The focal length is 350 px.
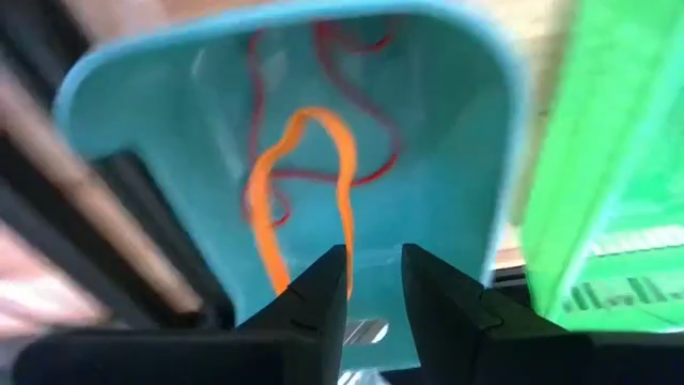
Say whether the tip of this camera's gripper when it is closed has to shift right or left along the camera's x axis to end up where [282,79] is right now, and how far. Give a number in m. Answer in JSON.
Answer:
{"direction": "left", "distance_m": 0.033}

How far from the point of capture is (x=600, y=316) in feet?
0.525

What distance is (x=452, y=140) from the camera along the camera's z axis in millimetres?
121

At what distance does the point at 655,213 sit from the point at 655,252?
2.2cm

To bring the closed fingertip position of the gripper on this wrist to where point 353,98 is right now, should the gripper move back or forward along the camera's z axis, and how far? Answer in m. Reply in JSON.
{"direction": "forward", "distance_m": 0.025}

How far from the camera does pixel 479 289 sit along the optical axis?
0.075 m

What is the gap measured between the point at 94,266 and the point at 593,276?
0.252m

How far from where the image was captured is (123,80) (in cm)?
7.8

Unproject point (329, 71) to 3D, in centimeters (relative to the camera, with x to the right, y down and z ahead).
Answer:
(-0.6, -4.6, 12.7)

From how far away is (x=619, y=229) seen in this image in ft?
0.607

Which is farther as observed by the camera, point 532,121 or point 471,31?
point 532,121

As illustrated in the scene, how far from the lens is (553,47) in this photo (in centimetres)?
12.6

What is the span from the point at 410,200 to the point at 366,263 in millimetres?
49

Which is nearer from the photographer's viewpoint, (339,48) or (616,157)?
(616,157)

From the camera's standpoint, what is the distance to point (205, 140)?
13.3cm

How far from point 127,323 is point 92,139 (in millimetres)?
166

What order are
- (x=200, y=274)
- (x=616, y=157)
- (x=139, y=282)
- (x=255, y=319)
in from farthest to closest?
(x=139, y=282), (x=200, y=274), (x=616, y=157), (x=255, y=319)

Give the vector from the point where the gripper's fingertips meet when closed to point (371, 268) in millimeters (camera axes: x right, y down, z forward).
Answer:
(5, 22, 84)

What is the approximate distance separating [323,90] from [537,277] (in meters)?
0.127

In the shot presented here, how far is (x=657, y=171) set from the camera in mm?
169

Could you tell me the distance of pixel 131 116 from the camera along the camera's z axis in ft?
0.299

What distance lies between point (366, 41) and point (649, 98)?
81 mm

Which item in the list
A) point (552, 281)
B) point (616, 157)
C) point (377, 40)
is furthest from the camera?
point (552, 281)

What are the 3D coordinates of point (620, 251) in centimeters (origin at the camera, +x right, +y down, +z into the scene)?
(14.4, 2.9, 18.0)

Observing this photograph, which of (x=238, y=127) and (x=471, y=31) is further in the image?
(x=238, y=127)

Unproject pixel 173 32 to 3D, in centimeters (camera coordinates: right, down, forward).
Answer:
(-3.2, -3.0, 6.3)

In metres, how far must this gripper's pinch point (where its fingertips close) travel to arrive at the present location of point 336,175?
0.058
